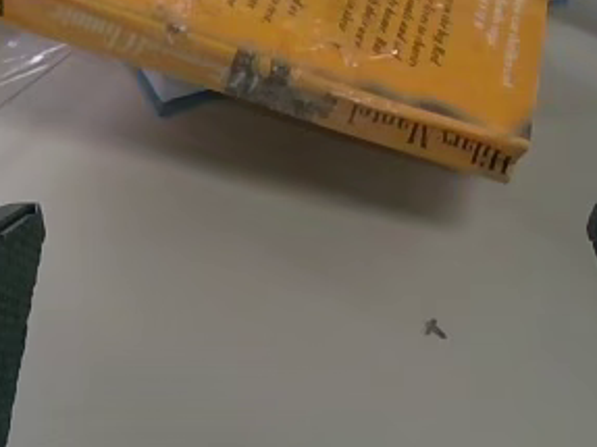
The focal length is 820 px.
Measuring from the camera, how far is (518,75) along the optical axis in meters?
0.34

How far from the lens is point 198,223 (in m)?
0.32

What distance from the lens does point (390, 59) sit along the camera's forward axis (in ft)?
1.08

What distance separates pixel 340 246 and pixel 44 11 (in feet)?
0.49

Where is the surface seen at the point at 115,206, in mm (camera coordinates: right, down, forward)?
(-73, -7, 321)

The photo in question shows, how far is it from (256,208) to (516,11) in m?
0.15

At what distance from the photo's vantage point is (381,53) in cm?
32.9

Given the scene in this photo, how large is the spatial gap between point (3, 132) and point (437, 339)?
0.639ft

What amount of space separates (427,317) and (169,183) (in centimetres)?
11.4

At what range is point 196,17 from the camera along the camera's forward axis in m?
0.32

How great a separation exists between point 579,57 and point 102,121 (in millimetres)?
241

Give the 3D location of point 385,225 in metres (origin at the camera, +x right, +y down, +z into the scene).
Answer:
(0.035, 0.000, 0.335)

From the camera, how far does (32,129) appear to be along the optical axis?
33.9 centimetres

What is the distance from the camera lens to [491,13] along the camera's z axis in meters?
0.36

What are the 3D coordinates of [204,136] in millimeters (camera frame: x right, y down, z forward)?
(-41, -38, 351)

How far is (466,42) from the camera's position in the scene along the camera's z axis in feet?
1.13

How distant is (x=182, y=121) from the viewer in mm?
354
